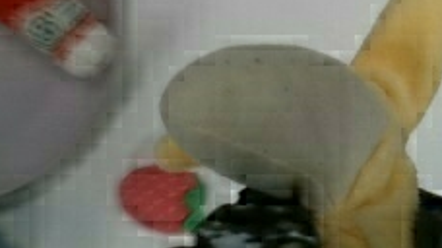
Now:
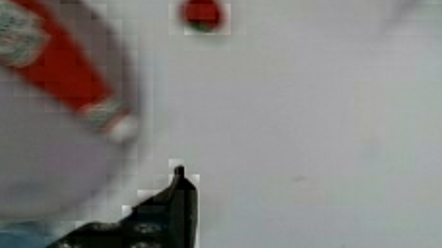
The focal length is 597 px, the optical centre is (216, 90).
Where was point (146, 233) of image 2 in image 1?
on the gripper
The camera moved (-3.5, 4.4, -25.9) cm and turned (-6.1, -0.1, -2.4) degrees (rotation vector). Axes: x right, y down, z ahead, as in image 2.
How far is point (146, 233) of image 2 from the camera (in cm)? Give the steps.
Match in image 1: it moves with the camera, so can't triangulate
Depth by eye ≈ 12.4 cm
